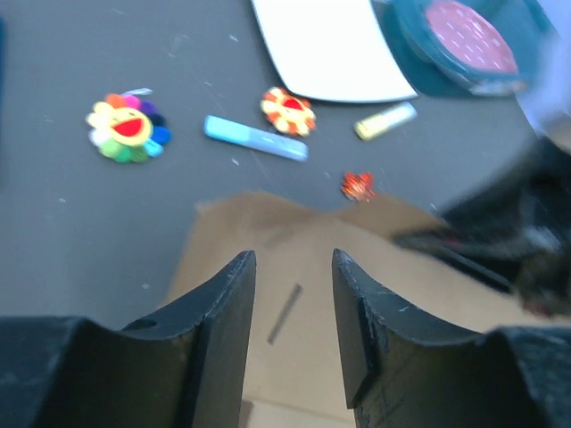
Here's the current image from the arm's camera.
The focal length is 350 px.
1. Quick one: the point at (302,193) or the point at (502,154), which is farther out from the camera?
Looks like the point at (502,154).
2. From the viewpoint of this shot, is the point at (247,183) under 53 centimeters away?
yes
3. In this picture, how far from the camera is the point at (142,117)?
I'd estimate 34.3 centimeters.
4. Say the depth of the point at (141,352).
About 4.5 centimeters from the camera.
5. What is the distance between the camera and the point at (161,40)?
It's roughly 40.9 centimeters from the lens.
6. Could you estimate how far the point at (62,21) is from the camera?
It's roughly 37.2 centimeters from the lens.
